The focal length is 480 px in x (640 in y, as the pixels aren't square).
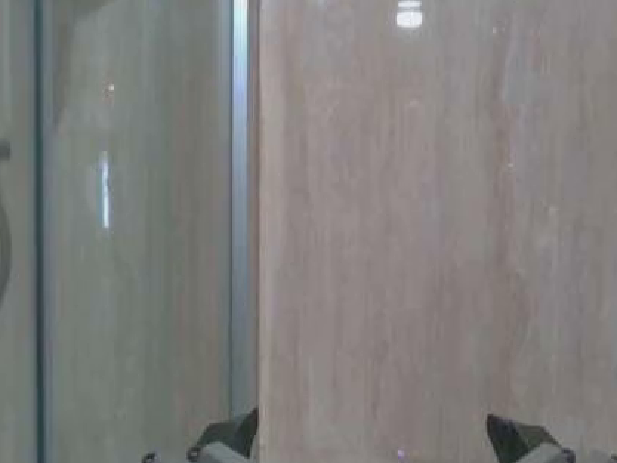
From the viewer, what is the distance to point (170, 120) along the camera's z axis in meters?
0.63

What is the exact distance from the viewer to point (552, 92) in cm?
64.6

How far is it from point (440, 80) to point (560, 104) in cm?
16.9

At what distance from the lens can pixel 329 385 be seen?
0.71 metres

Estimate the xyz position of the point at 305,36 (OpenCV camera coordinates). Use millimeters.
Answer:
(-2, -220, 740)

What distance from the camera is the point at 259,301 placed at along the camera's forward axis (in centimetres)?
74.3

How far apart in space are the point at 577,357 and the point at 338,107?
44.0cm

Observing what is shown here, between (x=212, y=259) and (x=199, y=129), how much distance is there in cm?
13.5

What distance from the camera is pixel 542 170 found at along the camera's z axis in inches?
25.40

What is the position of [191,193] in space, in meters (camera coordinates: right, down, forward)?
(-0.149, -0.036, 0.641)

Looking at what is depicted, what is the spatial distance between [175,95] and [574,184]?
1.785 ft

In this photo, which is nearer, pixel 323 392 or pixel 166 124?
pixel 166 124

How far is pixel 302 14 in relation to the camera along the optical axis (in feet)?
2.44

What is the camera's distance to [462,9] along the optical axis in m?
0.68

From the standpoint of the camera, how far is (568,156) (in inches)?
25.07

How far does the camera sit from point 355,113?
28.12 inches

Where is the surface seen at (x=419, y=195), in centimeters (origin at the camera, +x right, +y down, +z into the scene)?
(16.3, -3.9, 68.7)

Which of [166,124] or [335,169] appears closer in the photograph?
[166,124]

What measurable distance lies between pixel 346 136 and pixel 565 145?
0.31 m

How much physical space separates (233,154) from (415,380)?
36.6cm

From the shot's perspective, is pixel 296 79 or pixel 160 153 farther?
pixel 296 79
